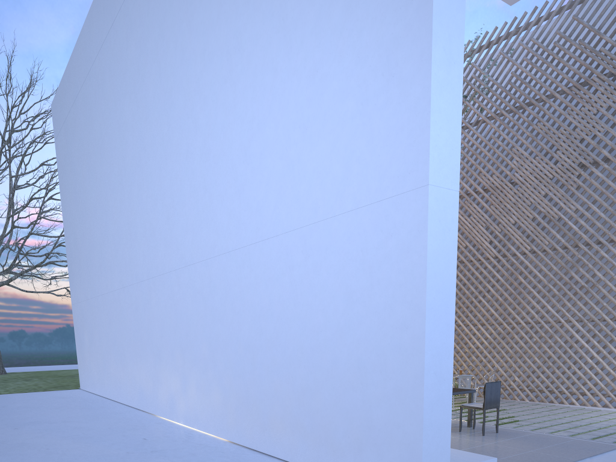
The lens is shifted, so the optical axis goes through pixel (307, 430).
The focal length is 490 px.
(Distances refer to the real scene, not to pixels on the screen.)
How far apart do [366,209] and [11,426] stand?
409 centimetres

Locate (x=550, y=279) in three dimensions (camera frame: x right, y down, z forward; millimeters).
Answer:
(2683, -1664, 5470)

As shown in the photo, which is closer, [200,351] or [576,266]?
[200,351]

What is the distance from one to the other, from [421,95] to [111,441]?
3162 millimetres

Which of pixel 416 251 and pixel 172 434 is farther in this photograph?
pixel 172 434

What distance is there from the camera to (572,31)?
4993 mm

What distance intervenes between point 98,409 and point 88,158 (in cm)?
321

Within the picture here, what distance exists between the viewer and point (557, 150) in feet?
17.2

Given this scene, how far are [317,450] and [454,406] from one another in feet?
9.81

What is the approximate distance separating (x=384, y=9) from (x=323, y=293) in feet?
3.97

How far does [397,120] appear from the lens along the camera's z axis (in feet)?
6.90

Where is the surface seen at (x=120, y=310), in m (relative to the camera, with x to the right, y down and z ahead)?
(-2.22, -1.41, 5.85)

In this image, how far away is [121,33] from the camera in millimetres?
4692

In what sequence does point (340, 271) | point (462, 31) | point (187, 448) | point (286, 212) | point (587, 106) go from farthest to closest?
point (587, 106), point (187, 448), point (286, 212), point (340, 271), point (462, 31)

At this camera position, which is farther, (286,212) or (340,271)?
(286,212)

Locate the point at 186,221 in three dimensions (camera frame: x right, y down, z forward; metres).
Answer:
(-0.98, -1.69, 4.00)

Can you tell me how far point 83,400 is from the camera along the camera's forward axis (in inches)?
268

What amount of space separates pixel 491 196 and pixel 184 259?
3.81 meters

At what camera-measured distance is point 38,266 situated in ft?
40.8

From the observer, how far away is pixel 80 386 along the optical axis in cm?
833

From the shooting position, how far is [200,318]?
13.1ft

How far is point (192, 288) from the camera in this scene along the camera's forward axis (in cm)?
407

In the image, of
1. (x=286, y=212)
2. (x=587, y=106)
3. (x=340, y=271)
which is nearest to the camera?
(x=340, y=271)
